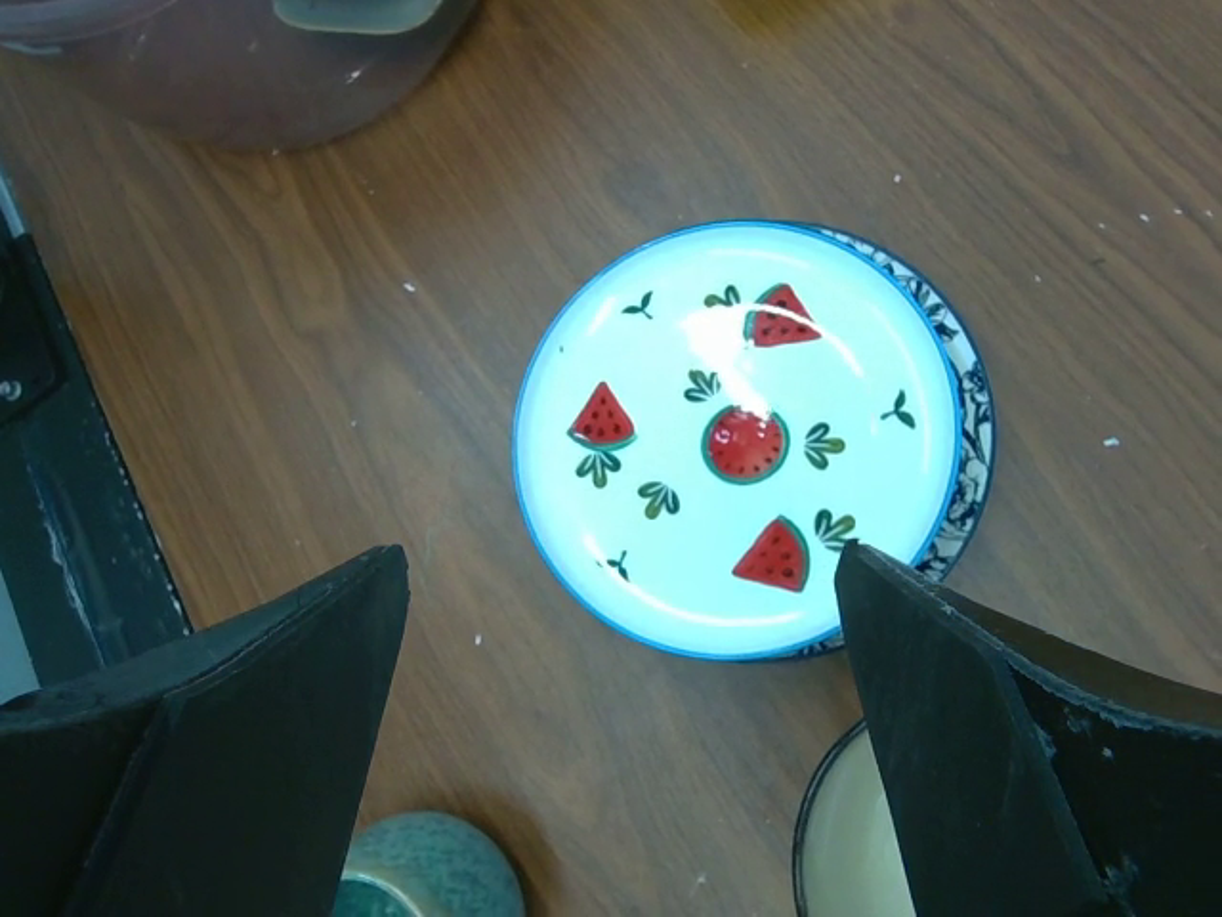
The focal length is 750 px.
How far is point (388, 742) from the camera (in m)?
0.413
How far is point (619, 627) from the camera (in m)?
0.340
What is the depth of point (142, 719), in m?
0.069
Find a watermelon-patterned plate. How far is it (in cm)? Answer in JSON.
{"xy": [739, 405], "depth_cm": 35.8}
